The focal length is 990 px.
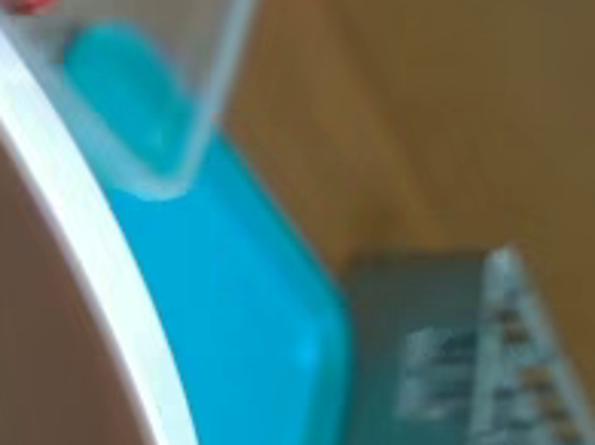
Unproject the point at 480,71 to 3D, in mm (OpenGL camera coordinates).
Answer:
(129, 107, -731)

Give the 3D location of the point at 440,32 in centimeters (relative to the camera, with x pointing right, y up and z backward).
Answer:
(9.8, 13.2, -71.1)

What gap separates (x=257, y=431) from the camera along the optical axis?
55.0 cm

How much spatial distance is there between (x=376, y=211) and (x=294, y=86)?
5.89 inches

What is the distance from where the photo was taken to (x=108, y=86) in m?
0.45

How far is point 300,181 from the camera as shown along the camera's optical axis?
634 mm

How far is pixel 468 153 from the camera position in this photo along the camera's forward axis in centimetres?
80.3

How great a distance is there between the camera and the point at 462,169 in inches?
32.19

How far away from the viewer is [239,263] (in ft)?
1.80

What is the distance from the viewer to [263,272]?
573 millimetres

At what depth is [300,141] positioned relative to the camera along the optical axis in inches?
25.17

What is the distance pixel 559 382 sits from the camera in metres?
0.80

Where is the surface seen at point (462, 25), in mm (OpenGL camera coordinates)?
(111, 134, -702)
